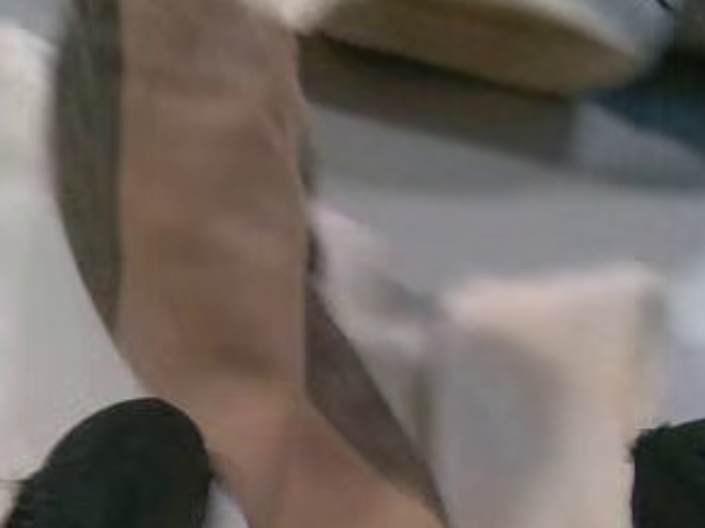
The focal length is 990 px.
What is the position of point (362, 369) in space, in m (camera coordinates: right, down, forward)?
(0.001, 0.017, 0.154)

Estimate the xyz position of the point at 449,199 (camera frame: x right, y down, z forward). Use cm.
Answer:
(2.1, -1.4, 22.2)

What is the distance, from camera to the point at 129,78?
141mm

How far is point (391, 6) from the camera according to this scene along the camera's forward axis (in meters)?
0.229

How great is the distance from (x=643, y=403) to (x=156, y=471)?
3.54 inches

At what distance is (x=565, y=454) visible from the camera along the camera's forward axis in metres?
0.145

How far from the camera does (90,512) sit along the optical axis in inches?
2.95

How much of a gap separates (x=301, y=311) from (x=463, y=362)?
0.143ft

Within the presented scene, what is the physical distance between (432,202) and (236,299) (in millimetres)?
103

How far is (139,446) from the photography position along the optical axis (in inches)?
3.46

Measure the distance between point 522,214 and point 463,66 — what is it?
4.5 cm

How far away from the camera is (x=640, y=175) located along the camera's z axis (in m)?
0.212

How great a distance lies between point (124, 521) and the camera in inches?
2.87

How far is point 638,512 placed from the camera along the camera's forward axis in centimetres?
9.5

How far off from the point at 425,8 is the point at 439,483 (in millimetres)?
117

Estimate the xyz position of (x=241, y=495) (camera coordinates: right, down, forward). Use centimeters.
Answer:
(-1.3, 2.6, 11.0)

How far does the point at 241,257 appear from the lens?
130 millimetres

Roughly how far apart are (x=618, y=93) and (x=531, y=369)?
97 millimetres
